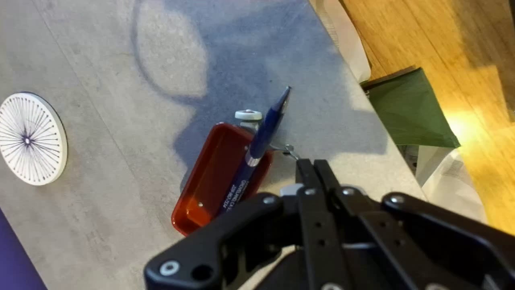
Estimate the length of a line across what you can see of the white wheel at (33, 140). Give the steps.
Actual span ~ 10.4 cm
Edge pixels: (33, 94), (33, 185)
Span in the image = 185 - 94 = 91 px
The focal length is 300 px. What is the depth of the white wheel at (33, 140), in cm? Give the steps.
Distance from the camera = focal length * actual span / span in the image = 300 * 10.4 / 91 = 34.3 cm
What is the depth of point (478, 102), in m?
0.839
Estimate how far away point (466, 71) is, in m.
0.834
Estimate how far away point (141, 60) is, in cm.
26.9
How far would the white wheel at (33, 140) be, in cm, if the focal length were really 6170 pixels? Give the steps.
Distance from the camera = focal length * actual span / span in the image = 6170 * 10.4 / 91 = 705.1 cm
